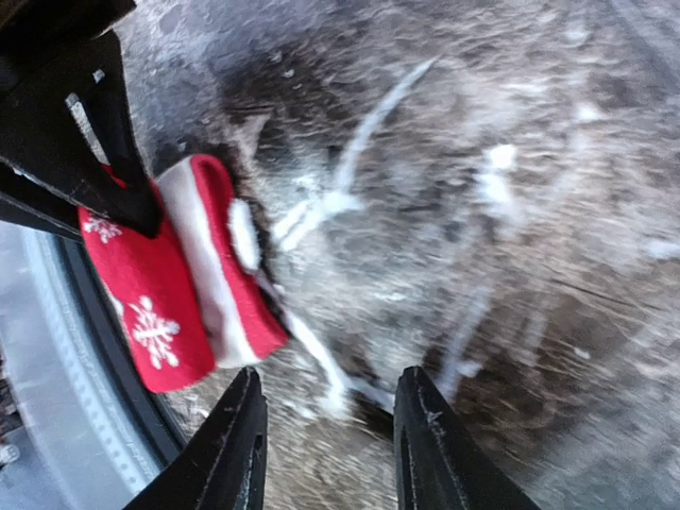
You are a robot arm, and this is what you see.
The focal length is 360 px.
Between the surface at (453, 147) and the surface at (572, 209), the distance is 33 millimeters.
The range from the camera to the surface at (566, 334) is 75 millimeters.
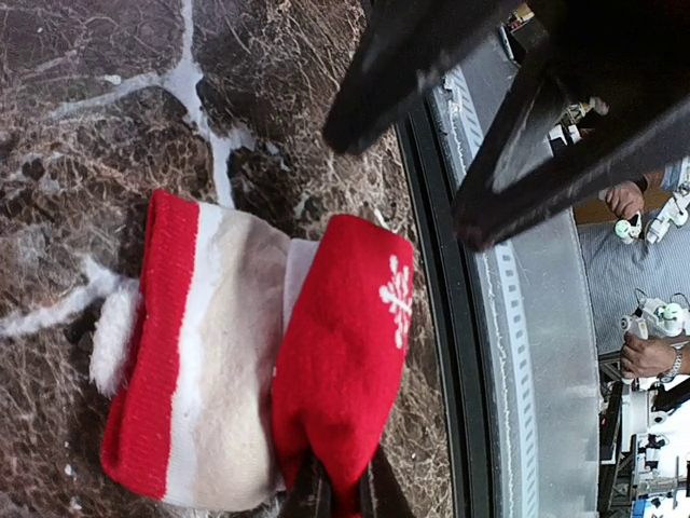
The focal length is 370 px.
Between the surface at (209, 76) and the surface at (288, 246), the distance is 64 millimeters.
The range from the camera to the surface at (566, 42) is 81 millimeters.
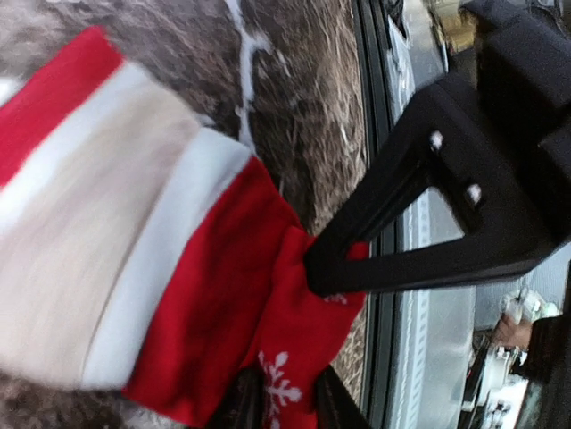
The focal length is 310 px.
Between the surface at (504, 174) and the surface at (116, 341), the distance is 112 millimeters.
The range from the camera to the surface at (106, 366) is 64 millimeters.
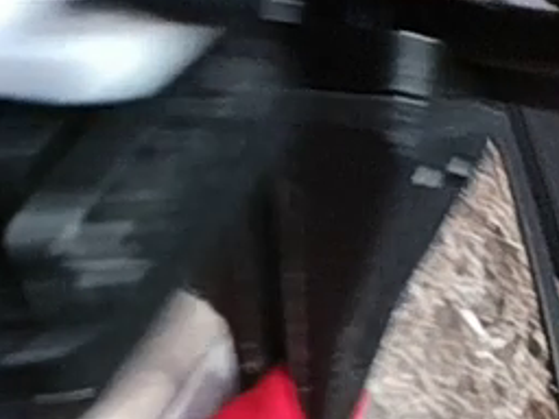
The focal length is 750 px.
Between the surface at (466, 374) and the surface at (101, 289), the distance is 164 millimeters.
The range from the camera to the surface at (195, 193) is 64 millimeters.
